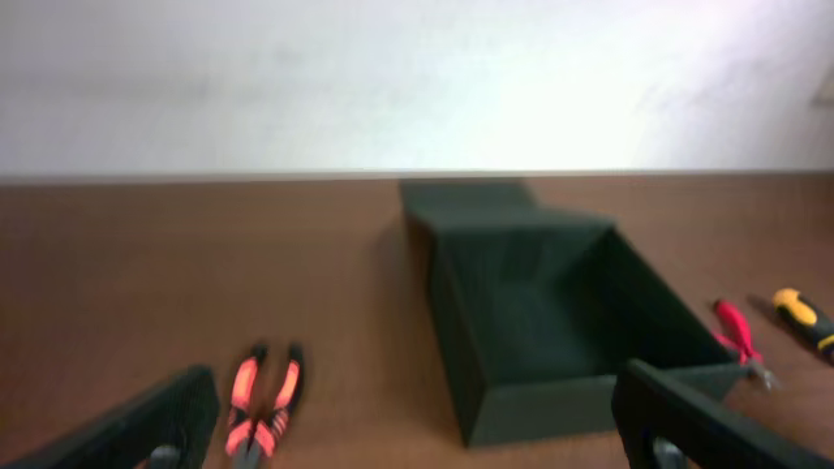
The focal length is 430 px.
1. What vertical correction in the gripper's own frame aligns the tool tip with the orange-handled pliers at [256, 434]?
down by 0.188m
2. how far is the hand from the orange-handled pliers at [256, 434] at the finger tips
about 0.259m
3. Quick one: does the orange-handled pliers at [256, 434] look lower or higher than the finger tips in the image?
lower
